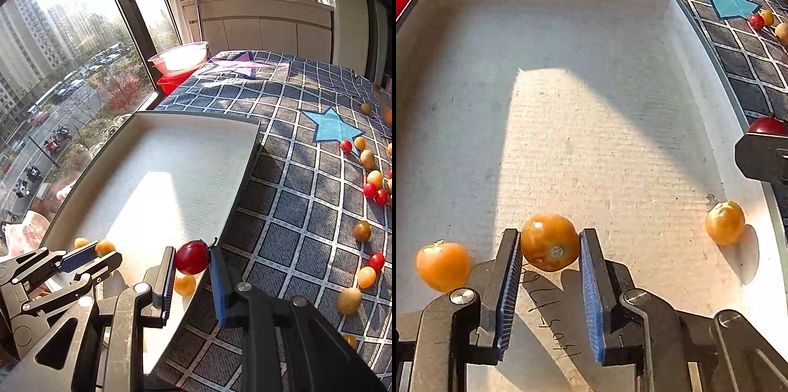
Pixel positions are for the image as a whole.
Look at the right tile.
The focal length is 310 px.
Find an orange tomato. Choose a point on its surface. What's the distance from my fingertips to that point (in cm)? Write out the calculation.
Where the fingertips would meet: pixel (550, 239), depth ≈ 13.1 cm
Orange tomato: pixel (550, 242), depth ≈ 11.0 cm
Ahead = object depth − fingertip depth = 11.0 − 13.1 = -2.1 cm
Right of the fingertips ≈ 0.0 cm
Down from the fingertips ≈ -0.4 cm
Distance = √(ahead² + right² + down²) = √((-2.1)² + 0.0² + (-0.4)²) = 2.1 cm
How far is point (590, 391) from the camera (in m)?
0.101
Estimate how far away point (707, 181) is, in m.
0.160
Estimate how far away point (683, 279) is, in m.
0.129
